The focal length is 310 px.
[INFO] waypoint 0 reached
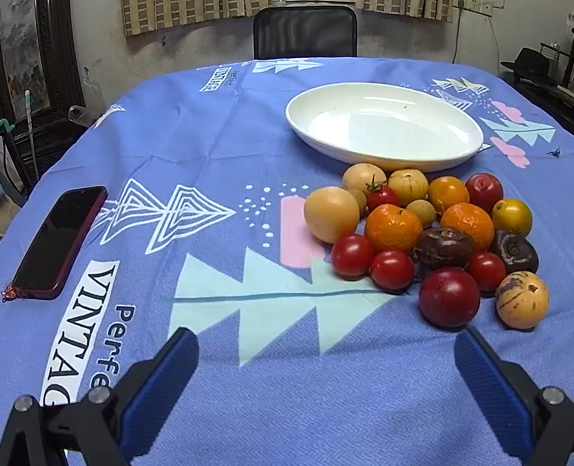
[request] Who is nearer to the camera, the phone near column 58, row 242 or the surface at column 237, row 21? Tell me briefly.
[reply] The phone near column 58, row 242, I think.
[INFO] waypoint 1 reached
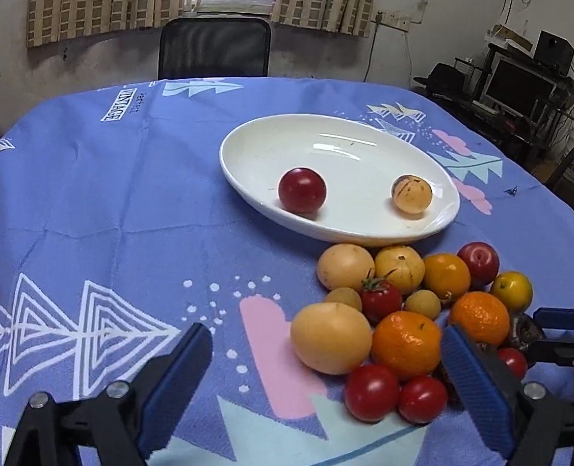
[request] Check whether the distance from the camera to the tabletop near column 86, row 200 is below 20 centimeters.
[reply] No
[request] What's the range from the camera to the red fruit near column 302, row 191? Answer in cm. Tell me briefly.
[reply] The red fruit near column 302, row 191 sits about 25.2 centimeters away.
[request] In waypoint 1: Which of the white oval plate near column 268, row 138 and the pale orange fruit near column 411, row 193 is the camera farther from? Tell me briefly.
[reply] The white oval plate, I'd say.
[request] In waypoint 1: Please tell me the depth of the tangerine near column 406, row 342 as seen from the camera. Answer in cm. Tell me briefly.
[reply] Maybe 15.9 centimeters.
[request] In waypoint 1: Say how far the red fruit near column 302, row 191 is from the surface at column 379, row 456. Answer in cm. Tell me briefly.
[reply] About 19.8 centimeters apart.
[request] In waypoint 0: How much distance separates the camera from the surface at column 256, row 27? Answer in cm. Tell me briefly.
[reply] Somewhere near 109.2 centimeters.
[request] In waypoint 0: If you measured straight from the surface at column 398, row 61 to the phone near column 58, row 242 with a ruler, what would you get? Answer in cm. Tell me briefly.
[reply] It comes to 78.2 centimeters.
